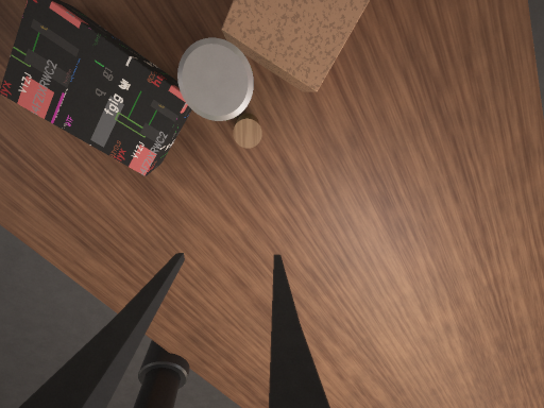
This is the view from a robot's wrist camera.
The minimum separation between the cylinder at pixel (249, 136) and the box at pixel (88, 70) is 5.0 cm.
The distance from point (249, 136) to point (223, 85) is 7.9 cm.
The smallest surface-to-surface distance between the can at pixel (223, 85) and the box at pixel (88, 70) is 1.1 cm.
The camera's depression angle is 65 deg.
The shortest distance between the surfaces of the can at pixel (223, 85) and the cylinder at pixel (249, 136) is 0.8 cm.
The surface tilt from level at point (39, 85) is 0 deg.
